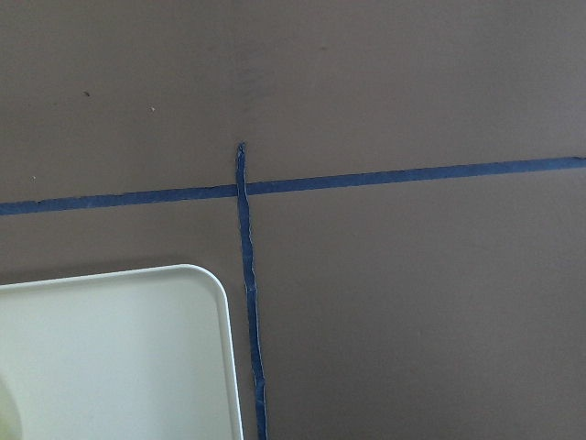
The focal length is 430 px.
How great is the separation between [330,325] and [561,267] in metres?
0.210

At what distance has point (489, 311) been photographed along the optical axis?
0.372 m

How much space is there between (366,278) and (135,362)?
208 mm

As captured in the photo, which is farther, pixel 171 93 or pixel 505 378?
pixel 505 378

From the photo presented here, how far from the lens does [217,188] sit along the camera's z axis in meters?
0.356

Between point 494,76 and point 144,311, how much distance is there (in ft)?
1.170

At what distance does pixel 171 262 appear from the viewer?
1.170 ft

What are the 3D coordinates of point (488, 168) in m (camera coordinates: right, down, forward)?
(0.168, -0.047, 0.366)

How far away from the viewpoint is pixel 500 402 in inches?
14.82

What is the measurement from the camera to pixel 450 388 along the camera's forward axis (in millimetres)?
374

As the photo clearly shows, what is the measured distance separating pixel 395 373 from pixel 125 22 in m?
0.371

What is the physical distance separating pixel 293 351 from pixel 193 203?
5.96 inches

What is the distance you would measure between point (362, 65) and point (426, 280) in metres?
0.190

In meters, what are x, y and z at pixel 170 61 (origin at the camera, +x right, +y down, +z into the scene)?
(-0.101, -0.132, 0.349)

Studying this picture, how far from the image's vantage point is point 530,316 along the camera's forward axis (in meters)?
0.374

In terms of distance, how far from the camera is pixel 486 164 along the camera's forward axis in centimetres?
36.6

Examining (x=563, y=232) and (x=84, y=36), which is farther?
(x=563, y=232)

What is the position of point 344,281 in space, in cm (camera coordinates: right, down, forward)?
(4.4, 5.1, 36.5)

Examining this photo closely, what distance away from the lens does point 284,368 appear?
36.6 centimetres

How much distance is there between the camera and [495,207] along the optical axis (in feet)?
1.207
